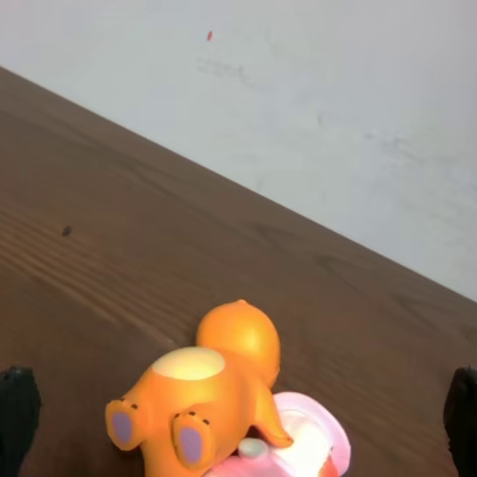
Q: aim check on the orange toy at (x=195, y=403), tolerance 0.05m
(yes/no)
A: no
